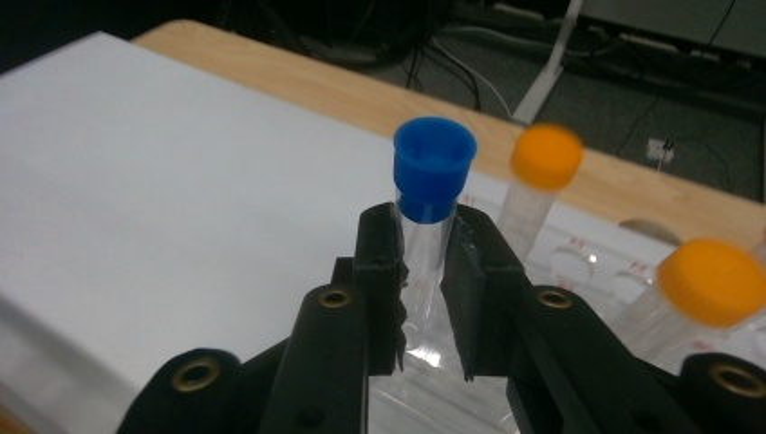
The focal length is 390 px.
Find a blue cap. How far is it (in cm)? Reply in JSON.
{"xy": [434, 143], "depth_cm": 6.7}
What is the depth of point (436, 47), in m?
1.68
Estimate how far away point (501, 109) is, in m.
1.41
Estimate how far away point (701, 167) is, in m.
1.23
